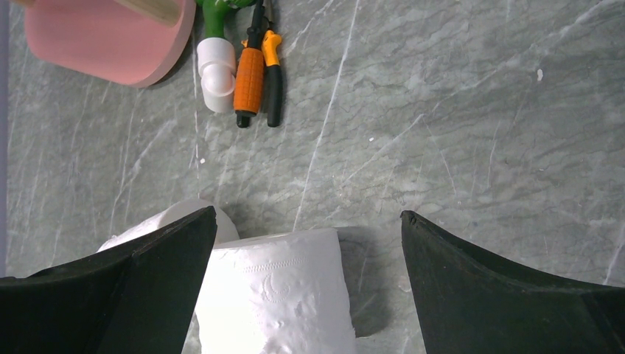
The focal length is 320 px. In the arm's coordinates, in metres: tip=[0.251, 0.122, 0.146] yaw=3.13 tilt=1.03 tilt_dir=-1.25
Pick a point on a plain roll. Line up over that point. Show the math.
Plain roll: pixel (273, 295)
Spot straight below the gripper: (390, 208)
Error right in the picture ~ -0.046 m
Error up in the picture ~ -0.053 m
Picture right, in the arm's axes = (cos(yaw), sin(yaw)) = (cos(3.13), sin(3.13)) = (-1.000, 0.012)
Picture up, in the arm's axes = (-sin(yaw), cos(yaw)) = (-0.012, -1.000)
Move = error right * picture right + error up * picture up = -0.046 * (-1.000, 0.012) + (-0.053) * (-0.012, -1.000) = (0.047, 0.052) m
Goal = tip + move = (0.251, 0.122) + (0.047, 0.052) = (0.298, 0.174) m
Length of the move = sqrt(0.047**2 + 0.052**2) = 0.070 m
Lined up before the move (within 0.02 m)? 0.070 >= 0.02, so no
